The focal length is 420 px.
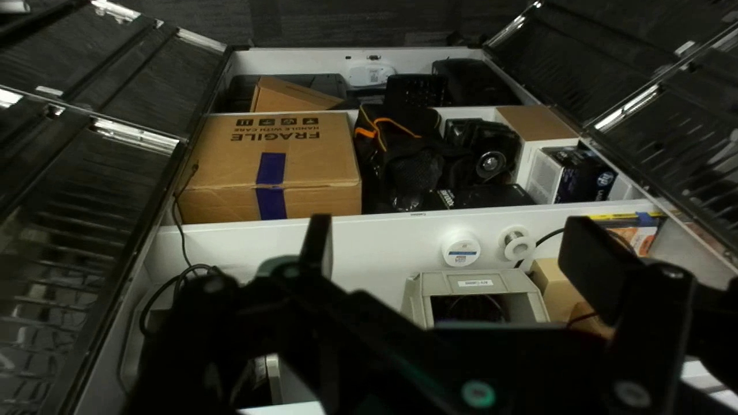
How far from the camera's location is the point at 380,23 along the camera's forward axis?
4.832 ft

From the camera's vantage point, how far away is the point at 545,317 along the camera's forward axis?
0.679 metres

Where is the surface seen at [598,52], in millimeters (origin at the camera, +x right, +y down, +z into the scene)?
(553, -381, 1029)

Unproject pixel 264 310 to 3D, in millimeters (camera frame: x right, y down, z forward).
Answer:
(-28, 27, 110)

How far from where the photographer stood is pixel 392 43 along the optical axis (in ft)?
4.965

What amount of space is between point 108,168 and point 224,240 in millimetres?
218

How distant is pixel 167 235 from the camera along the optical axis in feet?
2.189

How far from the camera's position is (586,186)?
0.864m

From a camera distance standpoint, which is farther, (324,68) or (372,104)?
(324,68)

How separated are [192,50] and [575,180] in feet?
3.405

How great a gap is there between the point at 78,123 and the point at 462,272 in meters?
0.706

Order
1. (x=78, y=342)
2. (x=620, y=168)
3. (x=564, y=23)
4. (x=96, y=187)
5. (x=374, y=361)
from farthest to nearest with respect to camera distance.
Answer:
1. (x=564, y=23)
2. (x=620, y=168)
3. (x=96, y=187)
4. (x=78, y=342)
5. (x=374, y=361)

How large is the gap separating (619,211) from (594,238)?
715mm

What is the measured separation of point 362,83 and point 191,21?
59.5 cm

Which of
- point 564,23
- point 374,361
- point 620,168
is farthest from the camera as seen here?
point 564,23

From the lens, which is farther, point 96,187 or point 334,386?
point 96,187

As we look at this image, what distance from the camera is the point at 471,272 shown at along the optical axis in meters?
0.733

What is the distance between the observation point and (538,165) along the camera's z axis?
3.014 feet

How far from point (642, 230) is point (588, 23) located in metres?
0.640

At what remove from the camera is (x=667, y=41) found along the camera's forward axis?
888 mm

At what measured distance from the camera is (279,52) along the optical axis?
4.461ft

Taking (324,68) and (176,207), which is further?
(324,68)

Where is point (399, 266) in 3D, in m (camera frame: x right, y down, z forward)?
(0.050, 0.101, 0.745)
